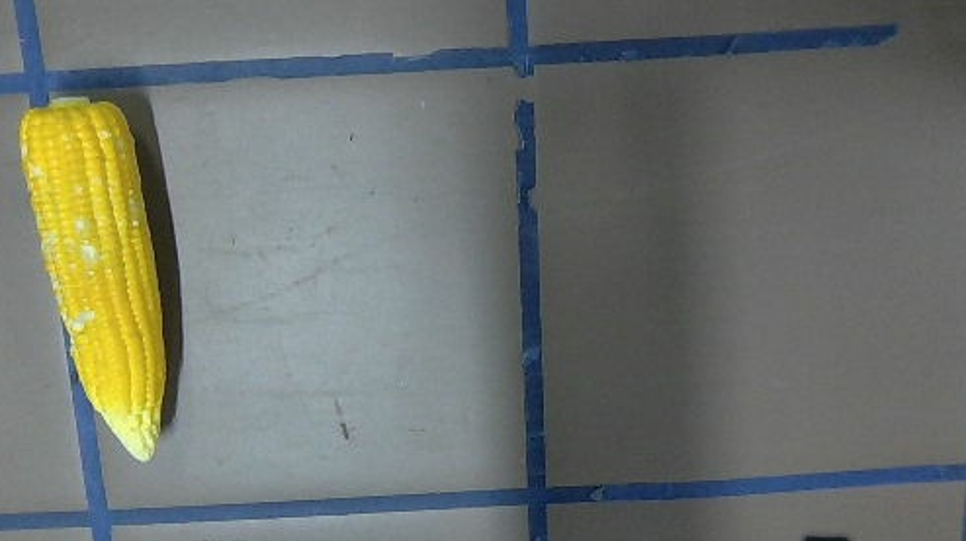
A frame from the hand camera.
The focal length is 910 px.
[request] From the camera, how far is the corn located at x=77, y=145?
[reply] 41.1 cm
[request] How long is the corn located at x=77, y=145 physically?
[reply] 17.9 cm
